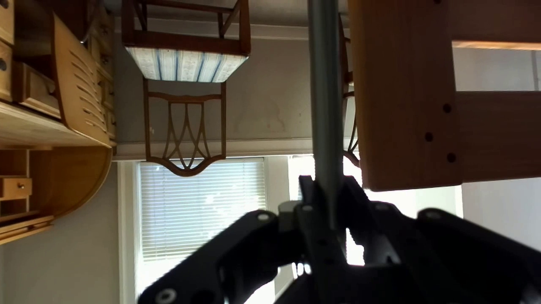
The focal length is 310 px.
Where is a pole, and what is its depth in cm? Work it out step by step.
Position in the image: (326, 78)
Edge pixels: (311, 115), (341, 114)
Span in the image = sqrt((341 - 311)^2 + (115 - 114)^2) = 30 px
True span ≈ 1.4 cm
Depth = focal length * true span / span in the image = 310 * 1.4 / 30 = 14.5 cm
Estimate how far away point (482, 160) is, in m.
0.42
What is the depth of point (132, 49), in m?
1.13
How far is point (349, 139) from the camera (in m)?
1.70
